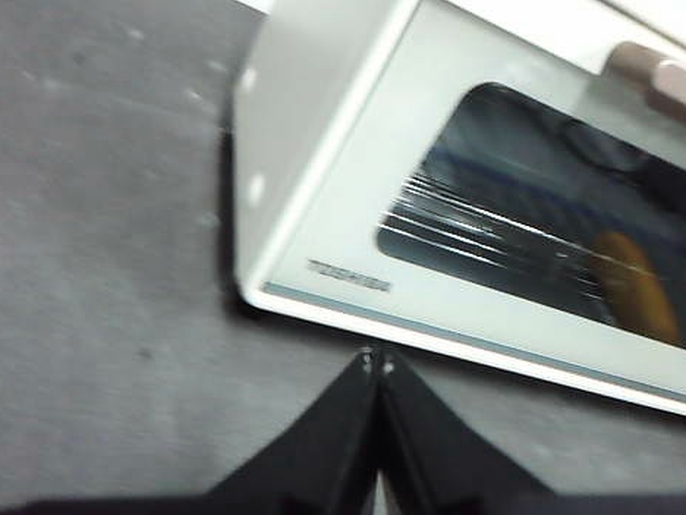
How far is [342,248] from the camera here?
10.86 inches

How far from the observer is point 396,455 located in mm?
98

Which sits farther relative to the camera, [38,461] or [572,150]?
[572,150]

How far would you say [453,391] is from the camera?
345 millimetres

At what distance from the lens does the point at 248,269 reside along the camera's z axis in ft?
0.936

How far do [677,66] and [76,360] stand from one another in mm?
240

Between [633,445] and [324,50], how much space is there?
11.29 inches

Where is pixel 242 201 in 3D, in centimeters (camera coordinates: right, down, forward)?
(-4.9, -2.7, 32.8)

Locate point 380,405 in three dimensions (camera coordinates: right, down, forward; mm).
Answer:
(6, 24, 108)

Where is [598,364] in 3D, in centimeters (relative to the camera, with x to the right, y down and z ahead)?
(13.7, 5.7, 35.3)

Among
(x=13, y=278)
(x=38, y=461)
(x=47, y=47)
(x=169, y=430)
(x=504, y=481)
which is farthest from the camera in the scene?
(x=47, y=47)

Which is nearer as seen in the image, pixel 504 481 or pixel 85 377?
pixel 504 481

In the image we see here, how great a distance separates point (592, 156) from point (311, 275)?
0.415 feet

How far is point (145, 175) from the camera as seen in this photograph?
0.365 metres

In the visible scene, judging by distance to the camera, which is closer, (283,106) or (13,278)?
(13,278)

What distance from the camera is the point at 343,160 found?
0.823 feet

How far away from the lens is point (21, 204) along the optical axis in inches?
11.98

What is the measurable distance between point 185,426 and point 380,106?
5.45 inches

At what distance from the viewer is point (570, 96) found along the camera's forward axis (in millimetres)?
247

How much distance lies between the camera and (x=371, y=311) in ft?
0.984

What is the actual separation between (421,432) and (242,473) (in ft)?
0.083

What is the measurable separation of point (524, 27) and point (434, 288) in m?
0.120

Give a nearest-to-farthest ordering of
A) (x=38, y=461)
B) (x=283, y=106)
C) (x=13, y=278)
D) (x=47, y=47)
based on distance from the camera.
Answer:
(x=38, y=461) → (x=13, y=278) → (x=283, y=106) → (x=47, y=47)
